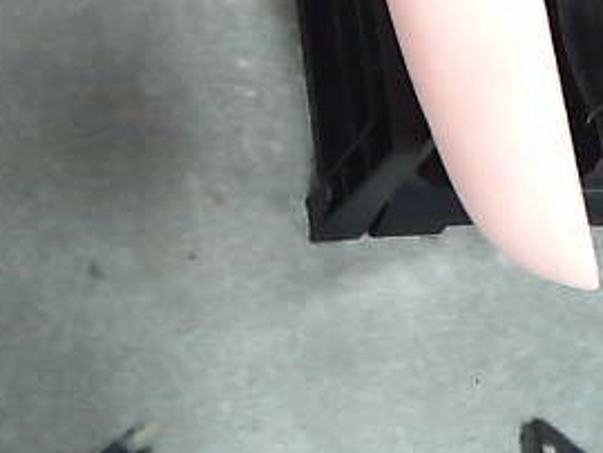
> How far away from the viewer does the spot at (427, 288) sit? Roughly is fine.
Depth: 0.32m.
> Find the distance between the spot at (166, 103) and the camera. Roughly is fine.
Maybe 0.31m.
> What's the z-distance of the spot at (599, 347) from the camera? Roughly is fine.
Looks like 0.33m.
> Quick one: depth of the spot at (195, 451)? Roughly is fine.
It's 0.29m away.
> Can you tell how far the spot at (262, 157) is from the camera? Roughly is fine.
Maybe 0.32m.
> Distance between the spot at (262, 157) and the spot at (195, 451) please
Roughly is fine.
It's about 0.09m.
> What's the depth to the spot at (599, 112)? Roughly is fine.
The depth is 0.29m.
